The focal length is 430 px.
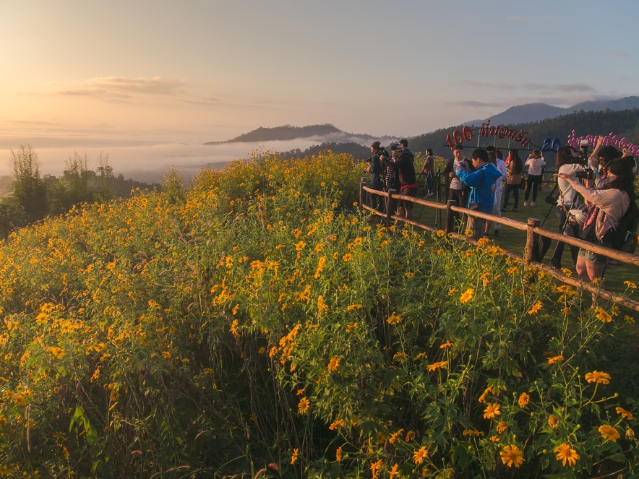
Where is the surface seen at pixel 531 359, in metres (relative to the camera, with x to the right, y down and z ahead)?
(1.57, 0.89, 3.23)

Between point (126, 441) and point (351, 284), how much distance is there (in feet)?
6.67

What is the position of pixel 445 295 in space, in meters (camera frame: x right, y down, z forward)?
(0.97, 0.43, 3.32)

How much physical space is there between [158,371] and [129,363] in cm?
28

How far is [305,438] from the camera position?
3.23 metres

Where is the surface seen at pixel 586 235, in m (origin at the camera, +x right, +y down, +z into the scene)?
(3.05, -0.04, 5.01)

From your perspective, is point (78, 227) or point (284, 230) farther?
point (78, 227)

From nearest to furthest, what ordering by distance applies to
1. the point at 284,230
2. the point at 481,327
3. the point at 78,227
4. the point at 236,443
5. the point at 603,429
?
the point at 603,429 < the point at 481,327 < the point at 236,443 < the point at 284,230 < the point at 78,227

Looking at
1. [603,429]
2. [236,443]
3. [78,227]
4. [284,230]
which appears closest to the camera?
[603,429]

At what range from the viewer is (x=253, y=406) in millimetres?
3378

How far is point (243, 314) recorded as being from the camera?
156 inches

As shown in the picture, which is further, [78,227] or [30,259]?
[78,227]

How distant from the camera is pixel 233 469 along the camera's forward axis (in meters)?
3.19

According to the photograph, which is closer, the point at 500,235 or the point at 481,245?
the point at 481,245

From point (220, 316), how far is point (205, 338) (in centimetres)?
43

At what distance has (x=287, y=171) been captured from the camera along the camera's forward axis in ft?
39.8

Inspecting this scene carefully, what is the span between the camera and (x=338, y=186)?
12378 millimetres

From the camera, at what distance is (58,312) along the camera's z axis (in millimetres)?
3756

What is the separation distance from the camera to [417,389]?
2669mm

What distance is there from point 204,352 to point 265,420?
32.6 inches

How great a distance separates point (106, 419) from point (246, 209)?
7.76m

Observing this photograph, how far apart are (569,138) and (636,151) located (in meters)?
3.19

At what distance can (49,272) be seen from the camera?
7226 millimetres
